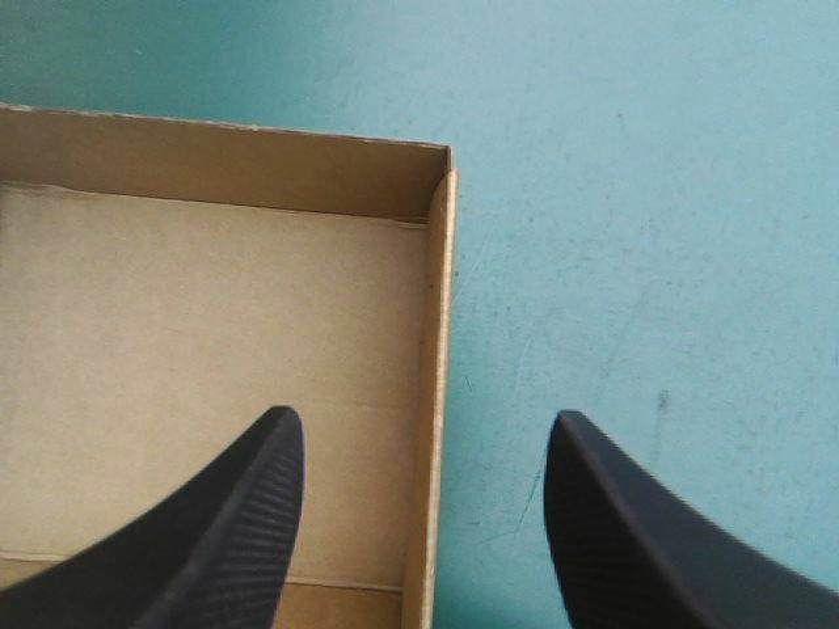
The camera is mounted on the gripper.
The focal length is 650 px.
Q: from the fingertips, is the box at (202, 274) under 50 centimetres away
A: Yes.
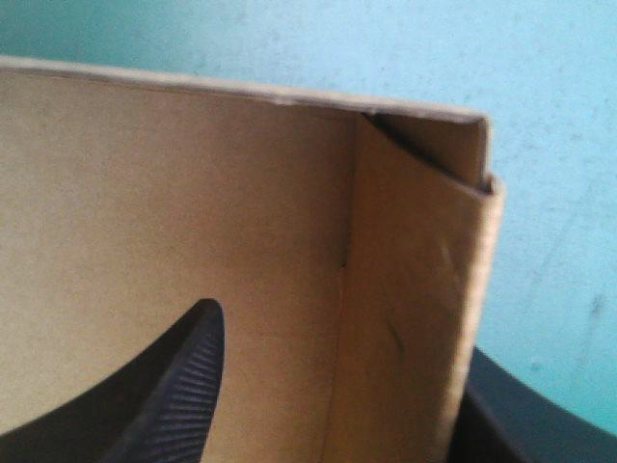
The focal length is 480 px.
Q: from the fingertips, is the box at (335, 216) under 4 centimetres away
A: No.
